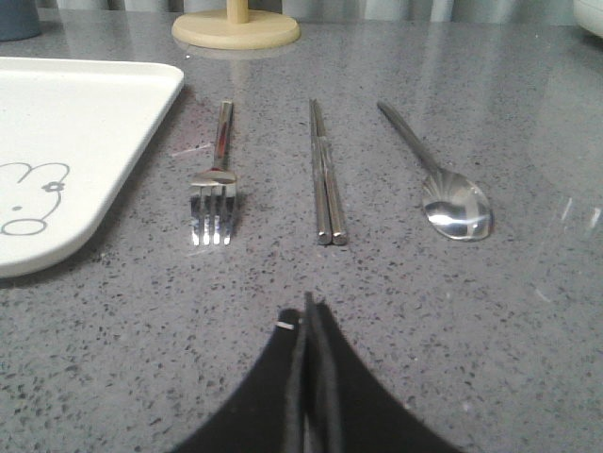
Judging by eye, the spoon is 0.254 m from the camera.
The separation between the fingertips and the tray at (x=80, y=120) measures 0.285 m.
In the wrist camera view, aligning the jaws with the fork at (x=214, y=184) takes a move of 0.046 m to the left and 0.004 m up.
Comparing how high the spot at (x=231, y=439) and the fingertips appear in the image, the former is lower.
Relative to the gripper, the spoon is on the right.
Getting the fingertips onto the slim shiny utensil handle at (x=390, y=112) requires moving 0.066 m to the right, 0.019 m up and 0.265 m forward.
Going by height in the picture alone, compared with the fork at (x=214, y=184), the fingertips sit lower.
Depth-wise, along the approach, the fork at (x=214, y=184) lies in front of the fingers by 0.123 m.
